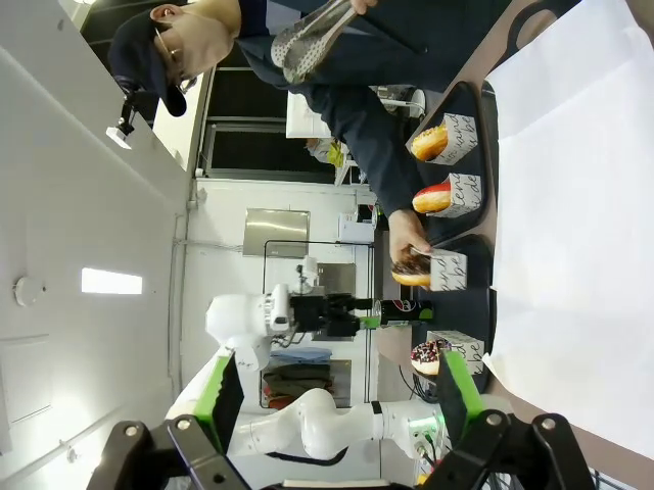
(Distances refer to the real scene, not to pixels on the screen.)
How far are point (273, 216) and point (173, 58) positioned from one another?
142.21 inches

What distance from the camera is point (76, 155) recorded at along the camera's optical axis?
6.591 ft

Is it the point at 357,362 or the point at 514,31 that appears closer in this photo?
the point at 514,31

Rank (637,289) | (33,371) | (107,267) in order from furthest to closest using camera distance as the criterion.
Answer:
(107,267), (33,371), (637,289)

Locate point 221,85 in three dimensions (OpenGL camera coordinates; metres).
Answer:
(-1.203, 2.057, -4.047)

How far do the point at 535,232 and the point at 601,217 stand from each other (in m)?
0.093

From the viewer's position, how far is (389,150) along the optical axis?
0.675 meters

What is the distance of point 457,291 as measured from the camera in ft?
1.888

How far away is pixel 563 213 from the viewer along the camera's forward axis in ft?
1.041

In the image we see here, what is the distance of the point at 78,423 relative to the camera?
79.12 inches

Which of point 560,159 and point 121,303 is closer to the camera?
point 560,159

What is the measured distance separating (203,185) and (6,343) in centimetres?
296.9

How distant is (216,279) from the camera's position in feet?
13.420

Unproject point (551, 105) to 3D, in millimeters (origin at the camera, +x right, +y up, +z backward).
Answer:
(249, 164, -327)

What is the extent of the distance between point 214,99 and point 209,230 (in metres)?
1.574

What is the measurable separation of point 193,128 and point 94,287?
2.131 metres

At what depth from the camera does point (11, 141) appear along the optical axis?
54.88 inches

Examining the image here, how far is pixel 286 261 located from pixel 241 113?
1811 mm

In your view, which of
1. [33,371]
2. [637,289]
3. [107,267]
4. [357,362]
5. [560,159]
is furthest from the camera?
[357,362]

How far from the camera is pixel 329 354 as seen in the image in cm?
409.9

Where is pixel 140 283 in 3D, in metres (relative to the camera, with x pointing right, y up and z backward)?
(-1.625, -0.240, -3.079)

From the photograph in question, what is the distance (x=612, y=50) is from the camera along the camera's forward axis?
0.729 ft

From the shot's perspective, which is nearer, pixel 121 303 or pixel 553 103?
pixel 553 103
